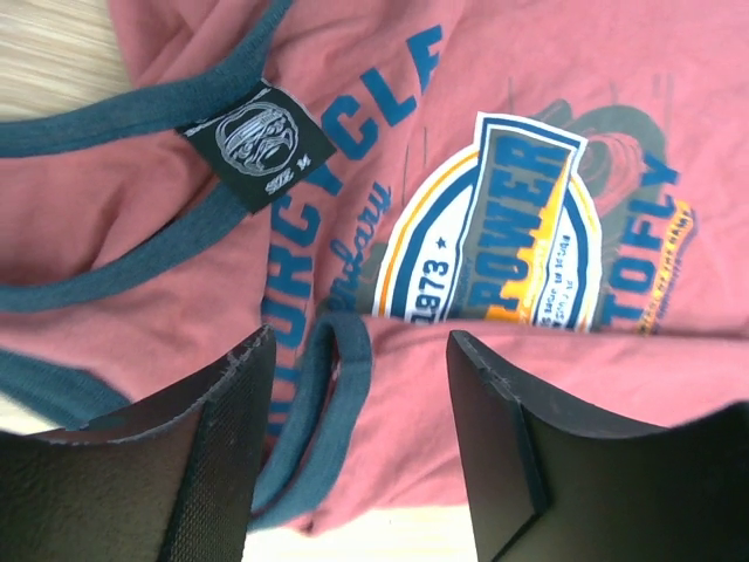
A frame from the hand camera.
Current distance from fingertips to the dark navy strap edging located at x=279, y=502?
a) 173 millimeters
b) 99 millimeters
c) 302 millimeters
b
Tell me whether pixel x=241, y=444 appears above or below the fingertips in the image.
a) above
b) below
b
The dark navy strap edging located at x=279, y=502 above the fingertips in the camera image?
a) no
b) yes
a
